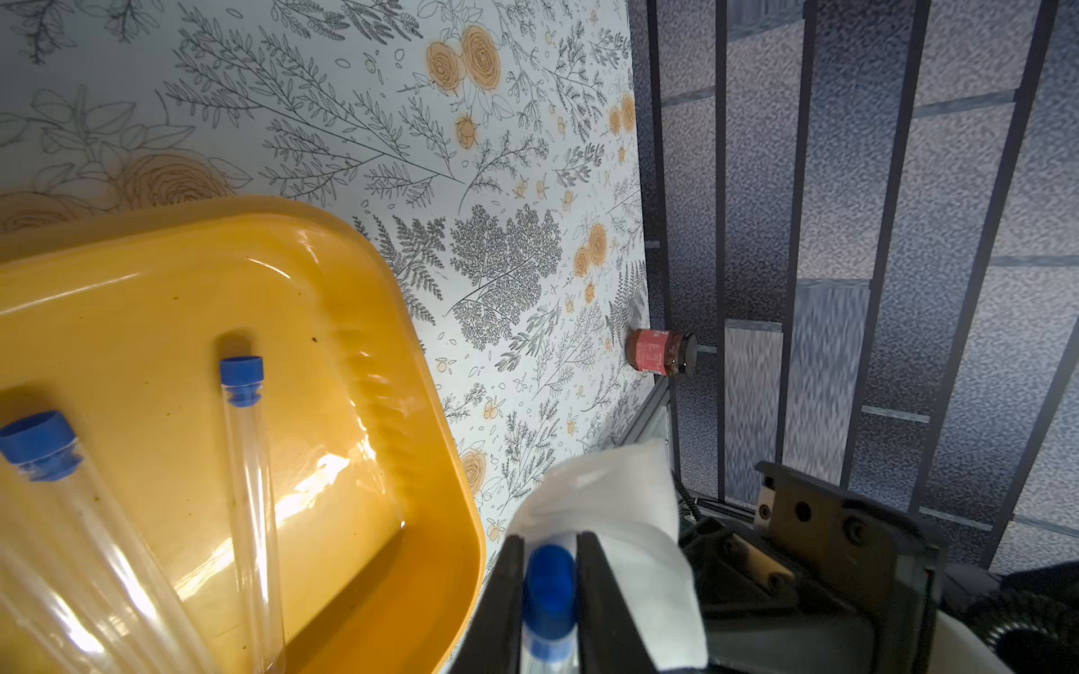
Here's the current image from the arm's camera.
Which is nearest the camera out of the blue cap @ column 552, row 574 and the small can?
the blue cap
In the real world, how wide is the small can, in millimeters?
55 mm
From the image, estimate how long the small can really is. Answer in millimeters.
93 mm
